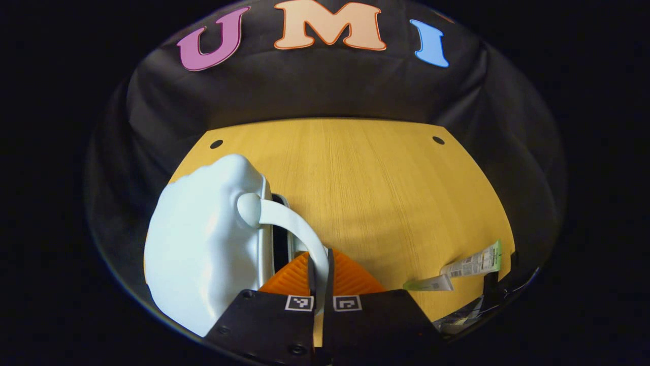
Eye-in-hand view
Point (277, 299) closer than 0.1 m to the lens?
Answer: Yes
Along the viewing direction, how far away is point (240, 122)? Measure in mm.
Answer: 582 mm
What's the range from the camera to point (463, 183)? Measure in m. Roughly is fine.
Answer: 0.40 m
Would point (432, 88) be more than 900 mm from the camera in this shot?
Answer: No
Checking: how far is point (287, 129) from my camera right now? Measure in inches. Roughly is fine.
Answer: 22 in
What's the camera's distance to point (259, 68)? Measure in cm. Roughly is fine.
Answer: 38 cm
